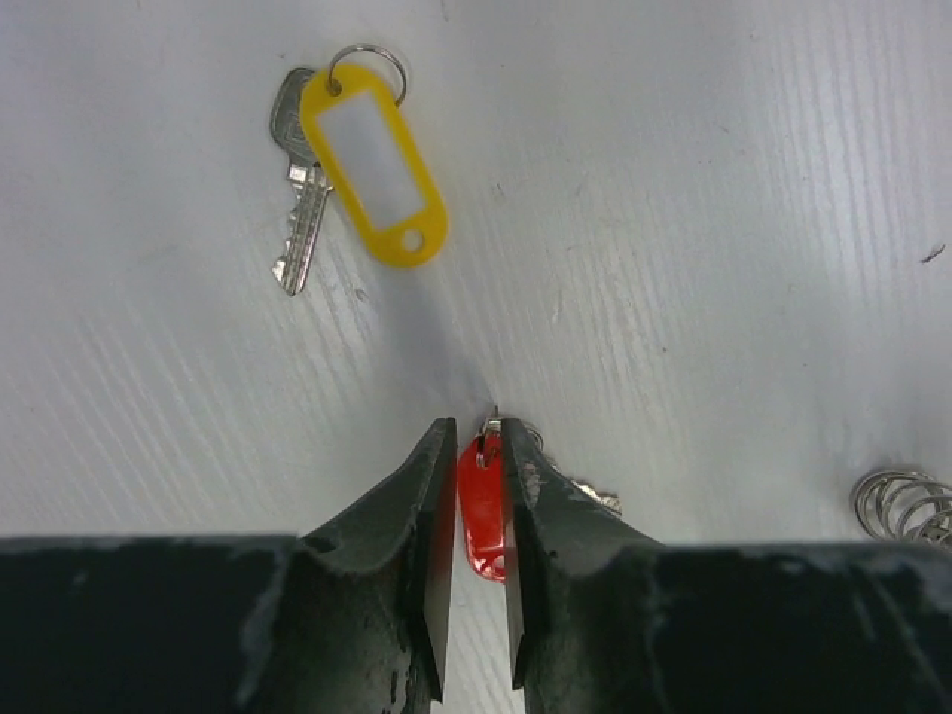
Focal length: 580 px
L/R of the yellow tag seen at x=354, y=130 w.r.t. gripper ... Left.
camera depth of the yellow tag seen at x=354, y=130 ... 0.13 m.
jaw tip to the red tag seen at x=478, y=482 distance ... 0.02 m.
